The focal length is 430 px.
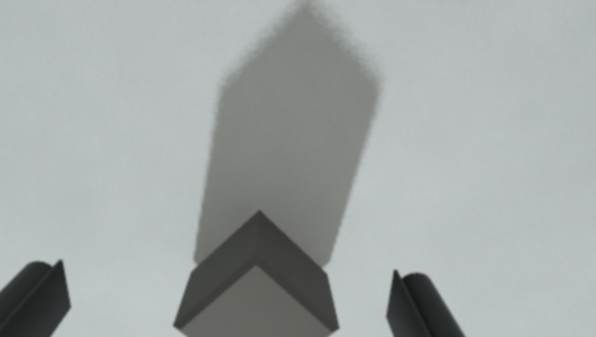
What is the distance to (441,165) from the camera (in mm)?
118

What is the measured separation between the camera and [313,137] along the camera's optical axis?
0.373ft

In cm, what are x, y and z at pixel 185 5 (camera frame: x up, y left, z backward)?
(3.7, 2.7, -10.3)

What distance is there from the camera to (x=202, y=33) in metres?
0.105

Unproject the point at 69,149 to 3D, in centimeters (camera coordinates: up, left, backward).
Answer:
(0.5, 6.0, -11.0)

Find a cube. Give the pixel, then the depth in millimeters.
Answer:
[258, 303], 95 millimeters

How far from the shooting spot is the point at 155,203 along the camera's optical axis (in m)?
0.116

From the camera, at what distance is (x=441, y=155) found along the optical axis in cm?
11.7

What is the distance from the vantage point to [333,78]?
110 mm

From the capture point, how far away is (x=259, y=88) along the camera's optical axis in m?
0.109

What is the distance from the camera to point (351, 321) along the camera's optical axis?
13.1 centimetres
